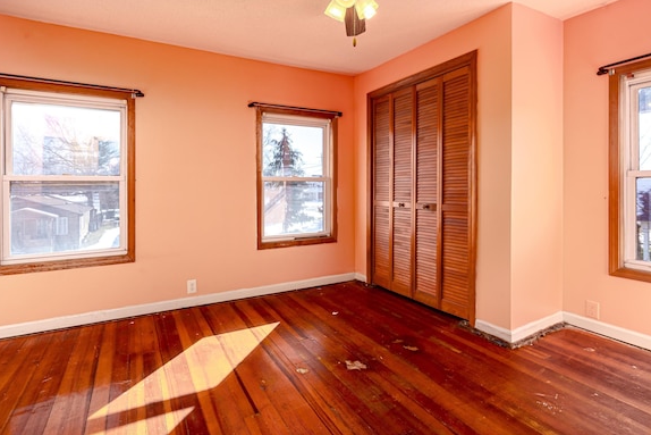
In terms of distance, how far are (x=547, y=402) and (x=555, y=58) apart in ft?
8.46

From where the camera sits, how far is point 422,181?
11.4ft

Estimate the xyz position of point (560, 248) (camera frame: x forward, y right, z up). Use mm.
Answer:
(3009, 2001, -262)

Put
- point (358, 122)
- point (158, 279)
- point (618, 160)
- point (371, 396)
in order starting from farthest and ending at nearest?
point (358, 122)
point (158, 279)
point (618, 160)
point (371, 396)

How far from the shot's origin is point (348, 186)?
4.40 m

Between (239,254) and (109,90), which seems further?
(239,254)

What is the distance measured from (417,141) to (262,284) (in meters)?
2.24

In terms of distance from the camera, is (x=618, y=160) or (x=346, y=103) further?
(x=346, y=103)

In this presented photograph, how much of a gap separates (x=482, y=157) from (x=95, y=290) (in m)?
3.51

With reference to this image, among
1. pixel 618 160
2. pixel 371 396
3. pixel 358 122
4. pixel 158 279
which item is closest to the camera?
pixel 371 396

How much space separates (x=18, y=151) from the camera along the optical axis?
2.79 m

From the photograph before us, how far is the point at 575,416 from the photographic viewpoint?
181 centimetres

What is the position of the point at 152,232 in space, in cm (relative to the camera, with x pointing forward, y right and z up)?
(325, -165, -14)

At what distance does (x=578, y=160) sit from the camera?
2886 mm

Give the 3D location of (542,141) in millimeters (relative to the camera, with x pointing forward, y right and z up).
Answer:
(2839, 1734, 607)

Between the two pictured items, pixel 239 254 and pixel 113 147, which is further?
pixel 239 254

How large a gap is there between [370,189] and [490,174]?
158 cm

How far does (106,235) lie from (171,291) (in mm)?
786

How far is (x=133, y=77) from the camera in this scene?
313 centimetres

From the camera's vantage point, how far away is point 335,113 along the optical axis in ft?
13.8

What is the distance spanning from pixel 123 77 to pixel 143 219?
4.21ft

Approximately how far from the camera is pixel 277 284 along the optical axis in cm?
392

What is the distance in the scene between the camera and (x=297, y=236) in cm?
411
